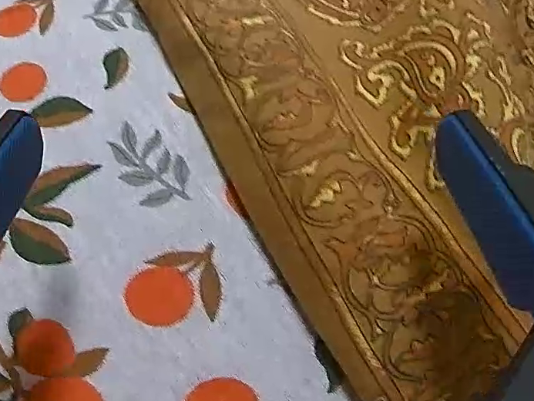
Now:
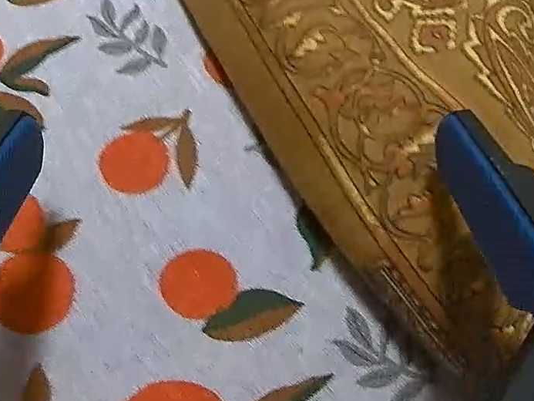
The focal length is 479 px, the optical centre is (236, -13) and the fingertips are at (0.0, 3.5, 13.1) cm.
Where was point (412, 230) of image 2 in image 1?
[411, 373]
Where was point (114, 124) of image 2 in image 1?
[138, 257]
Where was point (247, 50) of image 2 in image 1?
[265, 193]
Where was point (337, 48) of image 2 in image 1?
[352, 197]
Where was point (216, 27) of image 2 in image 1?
[236, 162]
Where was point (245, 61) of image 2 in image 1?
[263, 201]
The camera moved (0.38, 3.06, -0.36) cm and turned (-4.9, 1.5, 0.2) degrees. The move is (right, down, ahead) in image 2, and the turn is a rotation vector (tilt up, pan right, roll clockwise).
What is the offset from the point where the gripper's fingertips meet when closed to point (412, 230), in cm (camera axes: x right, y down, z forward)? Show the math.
Match in image 1: (411, 373)
Lens distortion: too large to triangulate
Estimated depth ≈ 10.4 cm
Right of the camera ≈ 4.5 cm
Down from the camera ≈ 6.2 cm
Offset = (right, down, depth) - fingertips = (4.5, 6.2, 10.4) - (0.0, 3.5, 13.1) = (4.5, 2.7, -2.7) cm
Between the fingers? no
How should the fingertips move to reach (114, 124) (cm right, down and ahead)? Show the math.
Match in image 1: (138, 257)
Lens distortion: too large to triangulate
Estimated depth ≈ 13.8 cm
Right of the camera ≈ -3.7 cm
Down from the camera ≈ 4.2 cm
Offset = (right, down, depth) - fingertips = (-3.7, 4.2, 13.8) - (0.0, 3.5, 13.1) = (-3.7, 0.7, 0.7) cm
Between the fingers? maybe
